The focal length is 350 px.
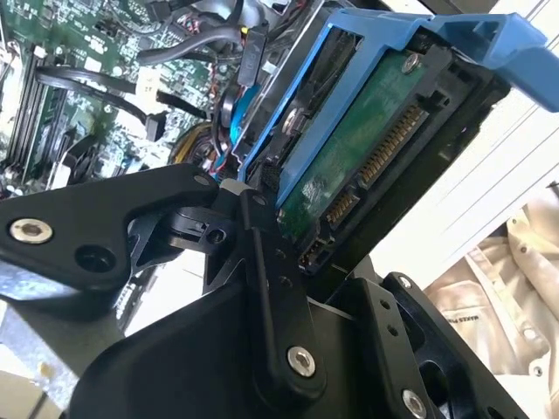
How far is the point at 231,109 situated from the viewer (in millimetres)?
255

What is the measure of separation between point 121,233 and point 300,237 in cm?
5.7

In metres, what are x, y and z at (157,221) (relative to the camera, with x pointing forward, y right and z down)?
(0.094, -0.033, 0.003)

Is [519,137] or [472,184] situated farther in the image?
[472,184]

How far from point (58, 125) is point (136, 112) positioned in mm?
220

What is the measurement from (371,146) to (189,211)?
55 millimetres

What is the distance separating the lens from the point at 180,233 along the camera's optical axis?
10.2 cm

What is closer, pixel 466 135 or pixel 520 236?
pixel 466 135

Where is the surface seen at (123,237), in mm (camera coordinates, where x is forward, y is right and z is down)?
(73, -33, 6)

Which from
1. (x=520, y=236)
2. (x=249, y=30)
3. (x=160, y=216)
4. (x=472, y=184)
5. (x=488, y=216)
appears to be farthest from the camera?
(x=520, y=236)

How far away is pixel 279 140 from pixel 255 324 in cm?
10.7

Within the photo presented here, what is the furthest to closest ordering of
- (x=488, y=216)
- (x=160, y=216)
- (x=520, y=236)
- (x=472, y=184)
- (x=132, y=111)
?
(x=520, y=236)
(x=488, y=216)
(x=472, y=184)
(x=132, y=111)
(x=160, y=216)

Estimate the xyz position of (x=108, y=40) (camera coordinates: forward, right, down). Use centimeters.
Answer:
(31.9, -15.8, -15.7)

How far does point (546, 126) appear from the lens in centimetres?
37.9

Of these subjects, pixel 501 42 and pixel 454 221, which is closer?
pixel 501 42

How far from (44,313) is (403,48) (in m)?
0.108

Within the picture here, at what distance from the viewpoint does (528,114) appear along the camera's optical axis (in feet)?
1.222

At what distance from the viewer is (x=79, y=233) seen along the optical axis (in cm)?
6.8

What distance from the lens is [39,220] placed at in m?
0.066

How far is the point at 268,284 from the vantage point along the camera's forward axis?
7.8cm

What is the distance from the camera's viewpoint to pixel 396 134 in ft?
0.298

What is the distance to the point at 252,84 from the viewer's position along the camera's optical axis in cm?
14.6
